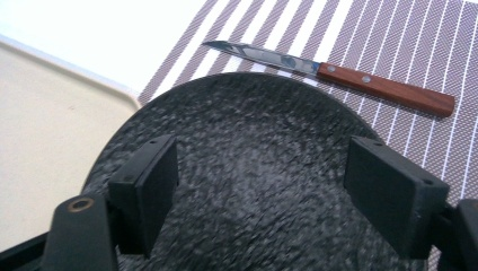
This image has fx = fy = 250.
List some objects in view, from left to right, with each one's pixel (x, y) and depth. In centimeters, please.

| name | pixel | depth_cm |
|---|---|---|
| beige tray | [55, 121] | 21.2 |
| black round stone plate | [262, 157] | 17.1 |
| knife with wooden handle | [419, 98] | 17.6 |
| striped placemat | [434, 44] | 20.5 |

